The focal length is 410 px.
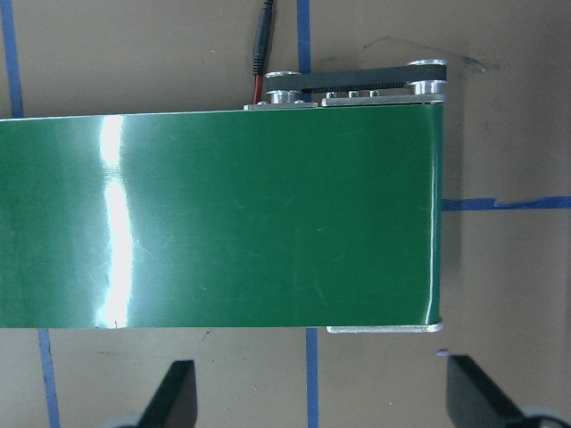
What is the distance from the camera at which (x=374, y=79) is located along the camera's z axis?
0.272 m

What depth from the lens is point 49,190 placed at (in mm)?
285

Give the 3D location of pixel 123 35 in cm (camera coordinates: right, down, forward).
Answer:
(-13.4, -14.1, 33.0)

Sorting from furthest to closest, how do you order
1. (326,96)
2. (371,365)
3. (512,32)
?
(371,365) > (512,32) > (326,96)

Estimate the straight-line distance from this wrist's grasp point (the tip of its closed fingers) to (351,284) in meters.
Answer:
0.128

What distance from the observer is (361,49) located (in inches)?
12.81

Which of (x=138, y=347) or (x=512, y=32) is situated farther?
(x=138, y=347)

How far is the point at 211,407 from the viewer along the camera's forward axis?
376mm

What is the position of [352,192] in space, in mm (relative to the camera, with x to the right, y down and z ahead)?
(41, -13, 276)

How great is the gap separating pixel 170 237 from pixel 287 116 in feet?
0.379

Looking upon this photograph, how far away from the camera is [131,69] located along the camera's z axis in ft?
1.095

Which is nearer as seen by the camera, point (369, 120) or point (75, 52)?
point (369, 120)

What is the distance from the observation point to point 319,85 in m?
0.281

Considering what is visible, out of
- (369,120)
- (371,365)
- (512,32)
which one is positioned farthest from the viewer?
(371,365)

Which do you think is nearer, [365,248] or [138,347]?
[365,248]

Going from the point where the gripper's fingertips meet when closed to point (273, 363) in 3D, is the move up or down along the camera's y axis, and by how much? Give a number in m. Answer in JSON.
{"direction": "down", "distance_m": 0.076}

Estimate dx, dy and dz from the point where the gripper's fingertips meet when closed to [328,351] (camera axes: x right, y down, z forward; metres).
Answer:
(0.023, 0.064, 0.205)

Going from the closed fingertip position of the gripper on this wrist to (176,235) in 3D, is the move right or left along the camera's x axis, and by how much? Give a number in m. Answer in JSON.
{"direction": "left", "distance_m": 0.090}

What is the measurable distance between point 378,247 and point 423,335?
128 millimetres

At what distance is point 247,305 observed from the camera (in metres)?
0.288

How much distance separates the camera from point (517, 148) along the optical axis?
333mm

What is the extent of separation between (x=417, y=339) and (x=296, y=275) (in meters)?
0.147

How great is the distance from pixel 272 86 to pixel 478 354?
0.937 ft

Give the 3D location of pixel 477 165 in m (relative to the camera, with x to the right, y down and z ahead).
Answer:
(0.152, -0.037, 0.336)

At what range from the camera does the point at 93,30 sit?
33.0 cm

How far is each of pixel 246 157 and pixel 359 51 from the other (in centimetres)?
13.2

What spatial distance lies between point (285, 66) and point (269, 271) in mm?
164
